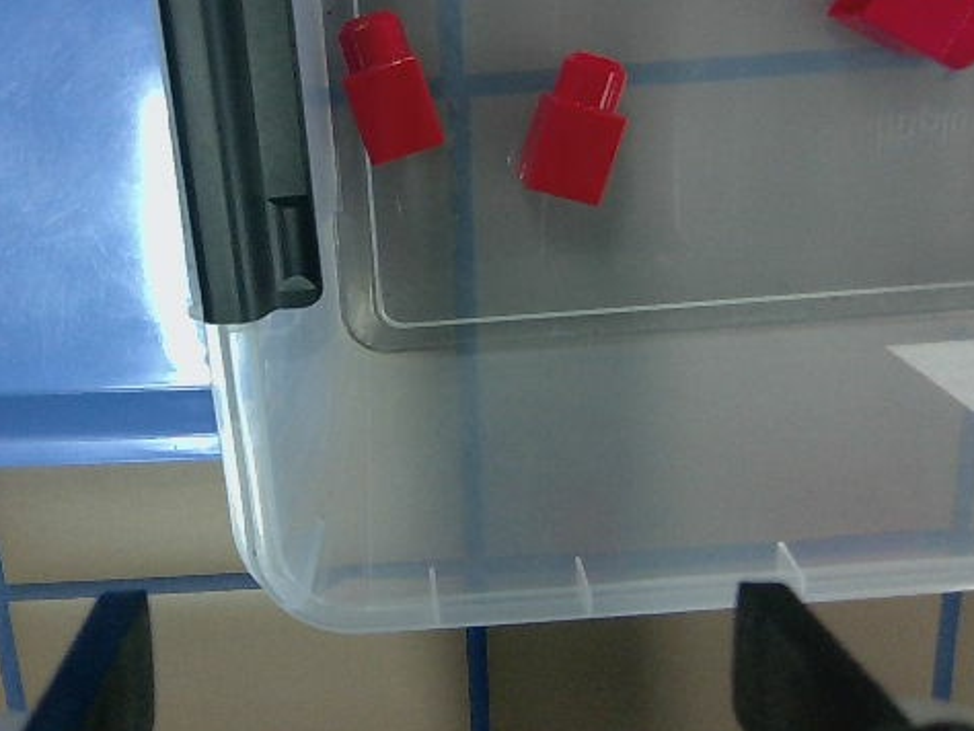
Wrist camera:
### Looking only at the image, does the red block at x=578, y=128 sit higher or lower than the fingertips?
Higher.

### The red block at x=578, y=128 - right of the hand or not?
Yes.

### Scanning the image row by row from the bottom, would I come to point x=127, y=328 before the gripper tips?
No.

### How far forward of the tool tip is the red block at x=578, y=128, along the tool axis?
22.5 cm.

